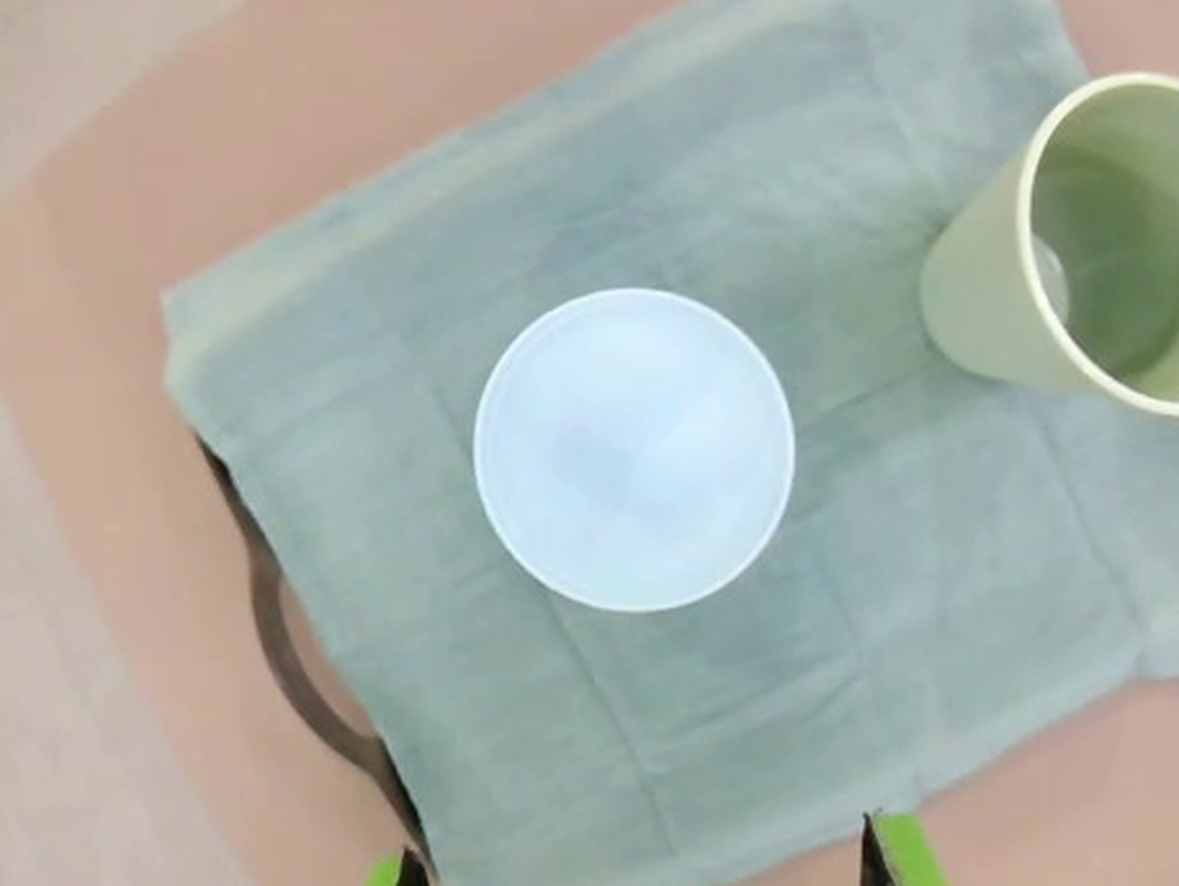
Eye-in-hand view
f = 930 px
* **the pale blue bowl depth value:** 35.4cm
* **the pale blue bowl width, estimated:** 12.0cm
